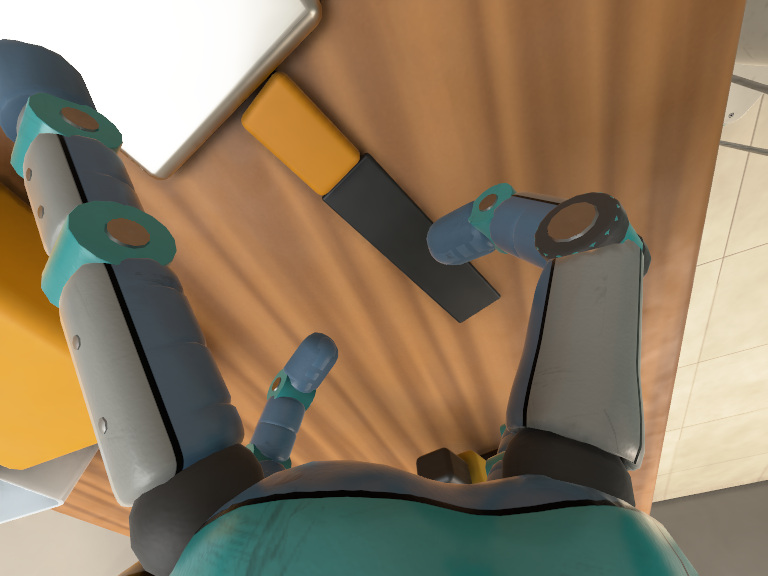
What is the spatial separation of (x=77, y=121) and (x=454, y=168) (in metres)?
0.15

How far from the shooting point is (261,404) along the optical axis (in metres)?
0.29

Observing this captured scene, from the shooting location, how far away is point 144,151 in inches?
5.89

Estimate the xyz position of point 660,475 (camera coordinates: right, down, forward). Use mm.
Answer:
(1803, 1223, 2163)

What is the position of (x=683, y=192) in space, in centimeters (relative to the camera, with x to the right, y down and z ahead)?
(17.0, -5.4, 18.8)

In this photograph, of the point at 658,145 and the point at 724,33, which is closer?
the point at 724,33

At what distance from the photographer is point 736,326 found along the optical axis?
1328mm

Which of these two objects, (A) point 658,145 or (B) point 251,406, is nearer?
(A) point 658,145

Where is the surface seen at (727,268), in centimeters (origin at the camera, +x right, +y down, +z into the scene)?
(118.7, -6.7, 114.6)

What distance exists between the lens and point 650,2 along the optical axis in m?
0.14

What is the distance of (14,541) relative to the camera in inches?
37.67

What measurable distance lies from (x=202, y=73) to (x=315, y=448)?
1.060 ft

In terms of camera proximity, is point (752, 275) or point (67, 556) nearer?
point (67, 556)

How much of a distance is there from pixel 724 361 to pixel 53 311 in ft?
7.00

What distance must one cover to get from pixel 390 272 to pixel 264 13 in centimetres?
13.6

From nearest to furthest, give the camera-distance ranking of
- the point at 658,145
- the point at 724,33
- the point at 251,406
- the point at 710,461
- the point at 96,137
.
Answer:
the point at 96,137, the point at 724,33, the point at 658,145, the point at 251,406, the point at 710,461

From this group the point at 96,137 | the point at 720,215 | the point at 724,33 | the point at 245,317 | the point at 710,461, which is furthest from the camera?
the point at 710,461

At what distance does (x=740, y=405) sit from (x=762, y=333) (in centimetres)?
59.0

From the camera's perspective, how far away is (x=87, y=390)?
45 mm

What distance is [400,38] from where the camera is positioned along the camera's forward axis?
13.9cm

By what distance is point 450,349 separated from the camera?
10.15 inches

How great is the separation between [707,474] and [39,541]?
11.238 ft

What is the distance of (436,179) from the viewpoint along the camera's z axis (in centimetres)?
17.6
